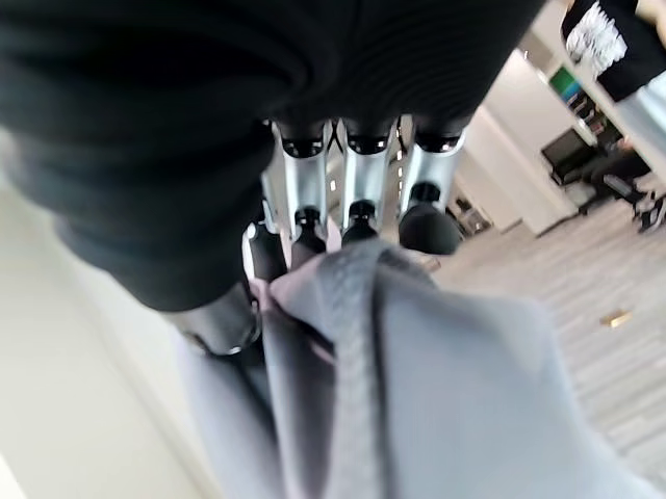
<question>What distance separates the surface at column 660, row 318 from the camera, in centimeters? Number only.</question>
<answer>116.9</answer>
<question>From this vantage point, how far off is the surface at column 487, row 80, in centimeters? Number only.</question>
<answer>7.8</answer>
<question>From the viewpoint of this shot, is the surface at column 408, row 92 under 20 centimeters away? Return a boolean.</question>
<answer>true</answer>
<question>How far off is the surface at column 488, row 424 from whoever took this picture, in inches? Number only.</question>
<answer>2.5</answer>
